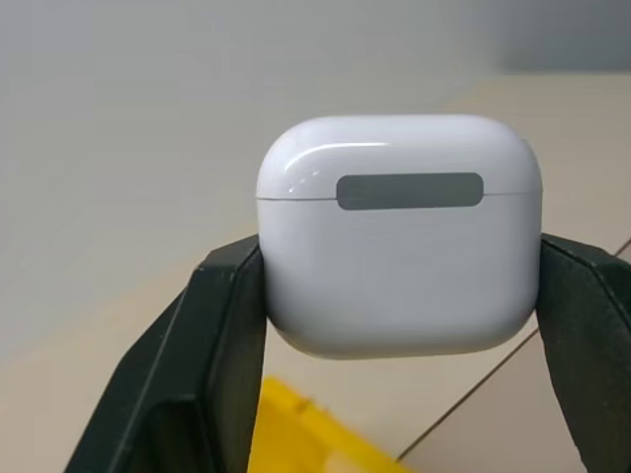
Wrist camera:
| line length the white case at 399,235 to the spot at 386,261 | 0.5 cm |
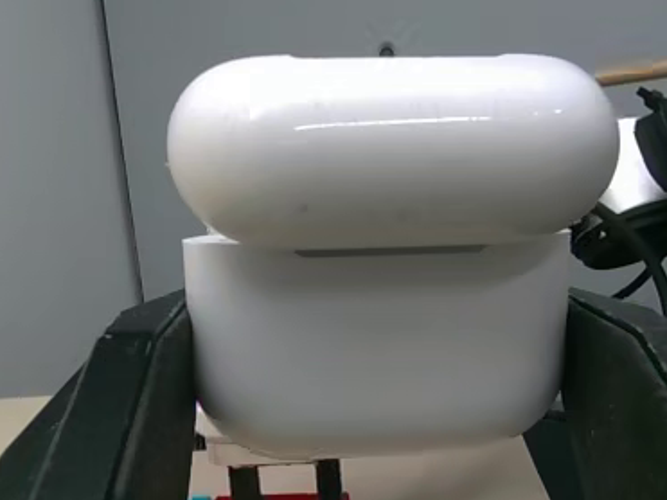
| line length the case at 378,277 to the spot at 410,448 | 2.3 cm |
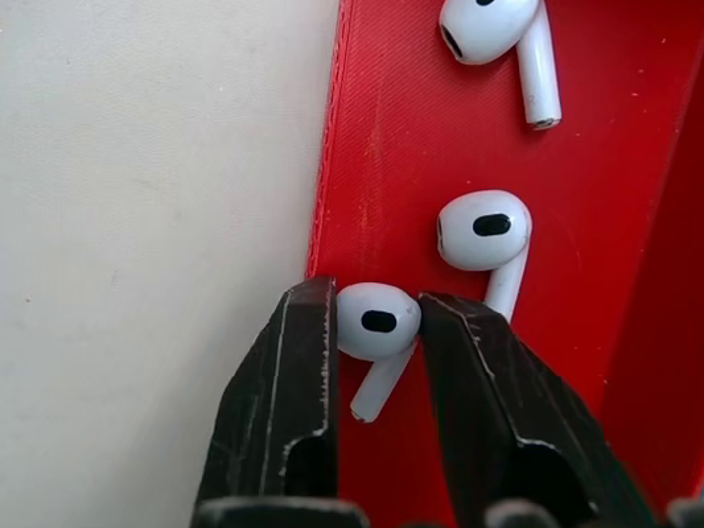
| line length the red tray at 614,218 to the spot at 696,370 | 3.2 cm |
